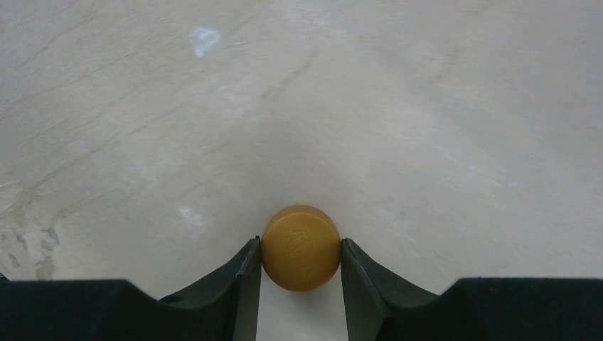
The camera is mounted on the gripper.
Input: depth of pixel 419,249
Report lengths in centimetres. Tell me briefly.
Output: Estimated at 17.3 cm.
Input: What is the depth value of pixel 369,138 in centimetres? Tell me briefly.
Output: Looks like 17.3 cm.
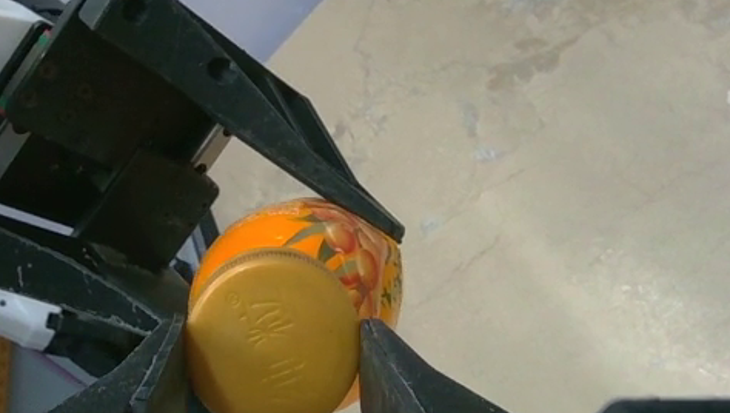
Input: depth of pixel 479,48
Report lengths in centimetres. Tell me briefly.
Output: Estimated at 56.7 cm.
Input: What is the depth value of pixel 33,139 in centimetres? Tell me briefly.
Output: Looks like 20.7 cm.
